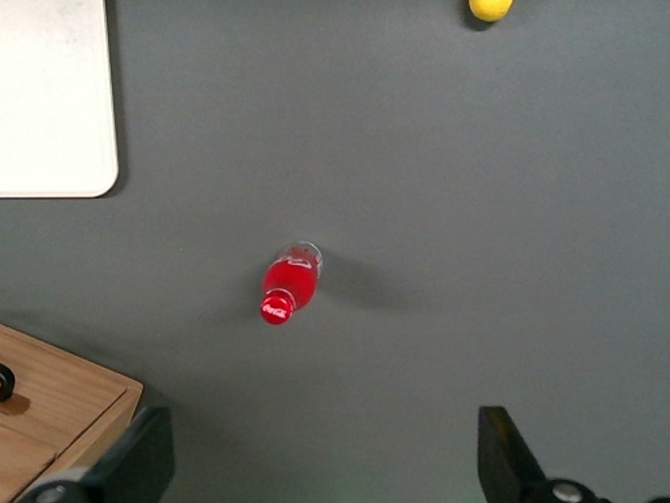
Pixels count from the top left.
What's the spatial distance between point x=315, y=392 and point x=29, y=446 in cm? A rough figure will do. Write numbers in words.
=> thirty-one centimetres
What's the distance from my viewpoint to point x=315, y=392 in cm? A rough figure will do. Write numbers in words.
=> sixty-seven centimetres
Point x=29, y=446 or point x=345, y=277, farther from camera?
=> point x=345, y=277
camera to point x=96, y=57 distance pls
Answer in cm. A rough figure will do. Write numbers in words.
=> sixty centimetres
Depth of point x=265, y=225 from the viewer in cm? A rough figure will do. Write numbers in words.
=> sixty-three centimetres
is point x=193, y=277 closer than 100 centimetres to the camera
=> yes
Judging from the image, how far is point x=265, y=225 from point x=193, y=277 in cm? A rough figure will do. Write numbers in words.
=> eleven centimetres
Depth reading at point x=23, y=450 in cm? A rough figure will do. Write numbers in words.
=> fifty-one centimetres
